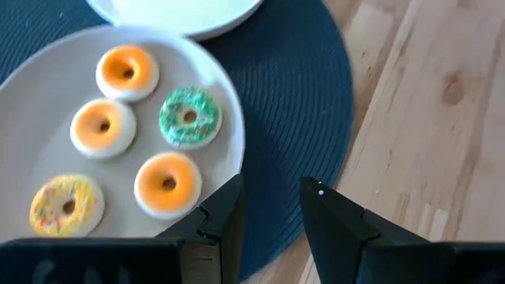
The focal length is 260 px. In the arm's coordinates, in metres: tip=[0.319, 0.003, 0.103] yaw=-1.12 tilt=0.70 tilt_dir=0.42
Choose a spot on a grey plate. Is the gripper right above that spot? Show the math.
Grey plate: pixel (31, 150)
Going straight down, the gripper lands at: (265, 211)
Gap right in the image ≈ -0.189 m
Gap up in the image ≈ 0.048 m
Image right, in the arm's axes = (cos(yaw), sin(yaw)) = (cos(-1.12), sin(-1.12)) = (0.436, -0.900)
Image up, in the arm's axes = (-sin(yaw), cos(yaw)) = (0.900, 0.436)
Move = gap right · image right + gap up · image up = -0.189 · (0.436, -0.900) + 0.048 · (0.900, 0.436) = (-0.039, 0.191) m
Target = tip + move = (0.319, 0.003) + (-0.039, 0.191) = (0.280, 0.194) m
Distance to move = √((-0.039)² + 0.191²) = 0.195 m
Lined up (within 0.02 m)? 0.195 ≥ 0.02, so no
